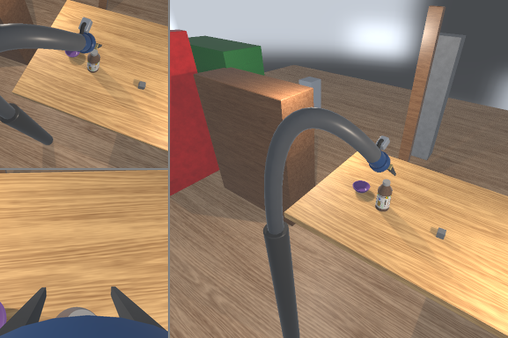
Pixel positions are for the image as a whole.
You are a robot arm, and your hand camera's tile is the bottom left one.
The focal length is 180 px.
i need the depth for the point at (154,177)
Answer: Somewhere near 511 mm.
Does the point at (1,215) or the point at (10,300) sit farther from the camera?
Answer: The point at (1,215), it's more distant.
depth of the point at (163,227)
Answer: About 417 mm from the camera.
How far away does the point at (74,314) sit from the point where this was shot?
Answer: About 158 mm.
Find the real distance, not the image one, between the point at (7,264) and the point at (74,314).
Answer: Looks like 208 mm.
